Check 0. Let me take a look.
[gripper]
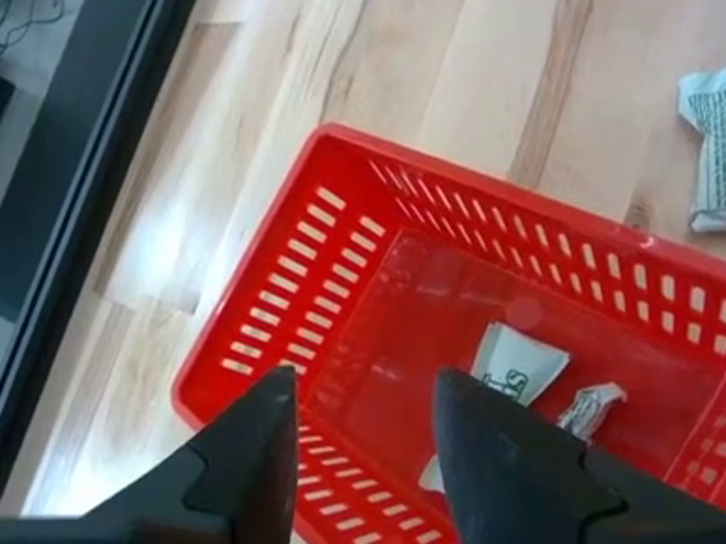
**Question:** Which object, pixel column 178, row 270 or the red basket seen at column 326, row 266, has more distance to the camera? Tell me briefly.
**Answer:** It's pixel column 178, row 270.

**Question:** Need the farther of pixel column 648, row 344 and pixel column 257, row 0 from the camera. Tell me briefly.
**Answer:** I think pixel column 257, row 0.

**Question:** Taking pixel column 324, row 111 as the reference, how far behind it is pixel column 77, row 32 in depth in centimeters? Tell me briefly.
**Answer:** About 178.9 centimetres further away.

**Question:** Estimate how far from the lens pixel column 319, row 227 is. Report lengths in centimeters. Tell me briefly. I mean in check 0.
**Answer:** About 22.0 centimetres from the camera.

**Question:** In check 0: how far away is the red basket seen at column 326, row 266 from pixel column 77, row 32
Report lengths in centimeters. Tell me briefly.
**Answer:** approx 226.4 centimetres

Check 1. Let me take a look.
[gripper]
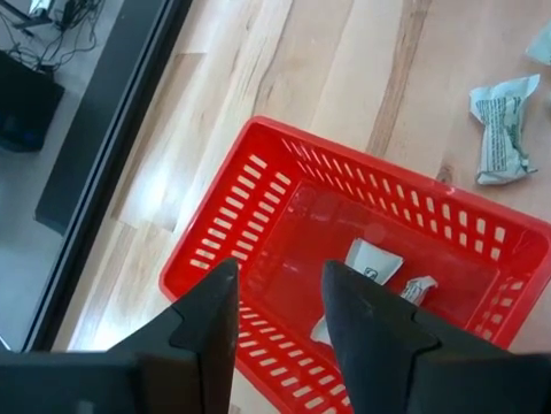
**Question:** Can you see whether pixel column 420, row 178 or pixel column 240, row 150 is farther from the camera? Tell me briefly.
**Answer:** That's pixel column 240, row 150.

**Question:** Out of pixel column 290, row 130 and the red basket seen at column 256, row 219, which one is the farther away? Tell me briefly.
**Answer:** The red basket seen at column 256, row 219 is the farther one.

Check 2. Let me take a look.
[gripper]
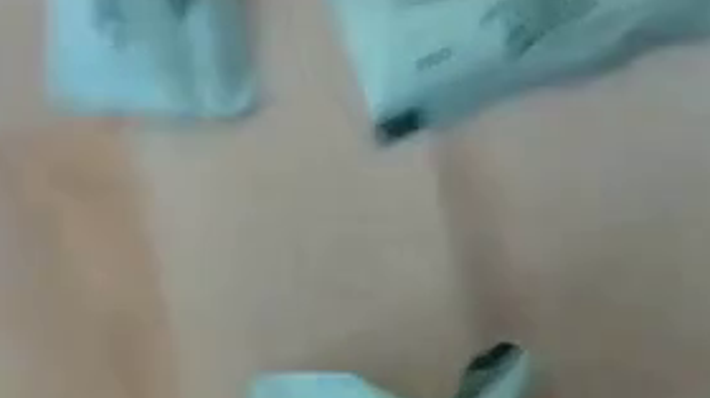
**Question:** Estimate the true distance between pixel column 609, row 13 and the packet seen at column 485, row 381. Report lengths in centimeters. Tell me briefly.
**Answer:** The distance is about 5.4 centimetres.

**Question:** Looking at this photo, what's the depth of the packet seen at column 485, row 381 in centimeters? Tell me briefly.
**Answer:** I'd estimate 10.5 centimetres.

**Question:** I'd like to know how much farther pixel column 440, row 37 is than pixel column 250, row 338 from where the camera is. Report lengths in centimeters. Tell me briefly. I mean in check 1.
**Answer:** Roughly 3.7 centimetres farther from the camera.

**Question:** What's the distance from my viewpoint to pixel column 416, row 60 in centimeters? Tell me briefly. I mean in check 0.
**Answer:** That's 26.9 centimetres.

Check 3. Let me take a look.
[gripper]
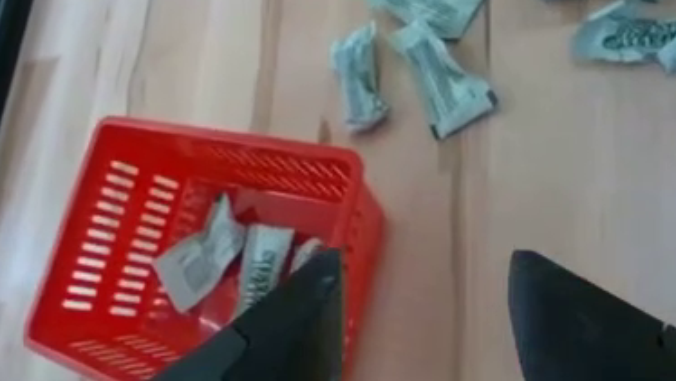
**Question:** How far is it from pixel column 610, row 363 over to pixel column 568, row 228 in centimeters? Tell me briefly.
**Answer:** That's roughly 17.0 centimetres.

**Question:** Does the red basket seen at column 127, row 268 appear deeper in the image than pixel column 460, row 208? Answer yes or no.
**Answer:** Yes.

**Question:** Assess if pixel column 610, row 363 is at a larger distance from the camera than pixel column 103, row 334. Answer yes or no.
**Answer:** No.

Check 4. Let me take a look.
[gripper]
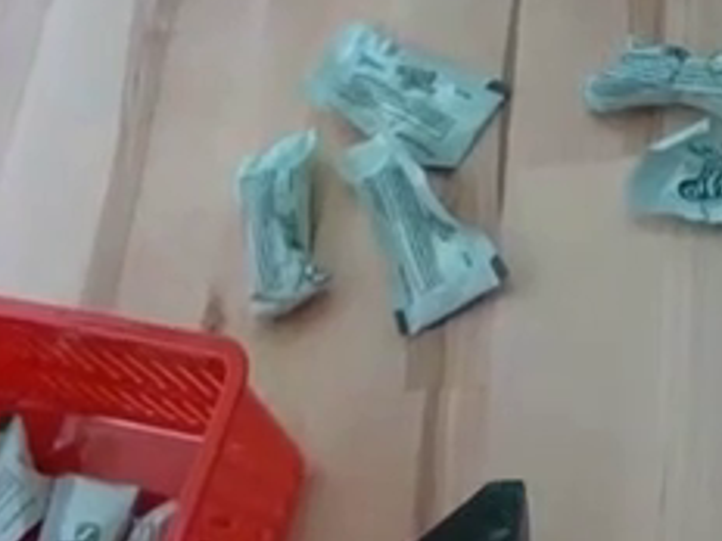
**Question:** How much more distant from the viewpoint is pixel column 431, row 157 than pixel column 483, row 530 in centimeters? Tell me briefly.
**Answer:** Pixel column 431, row 157 is farther by 19.8 centimetres.

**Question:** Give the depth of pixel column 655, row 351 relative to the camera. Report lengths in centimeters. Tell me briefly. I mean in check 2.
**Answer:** Approximately 11.4 centimetres.

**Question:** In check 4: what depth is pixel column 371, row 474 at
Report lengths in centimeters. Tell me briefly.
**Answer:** 25.7 centimetres from the camera.

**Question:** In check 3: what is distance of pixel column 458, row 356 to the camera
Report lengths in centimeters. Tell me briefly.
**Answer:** Around 23.5 centimetres.

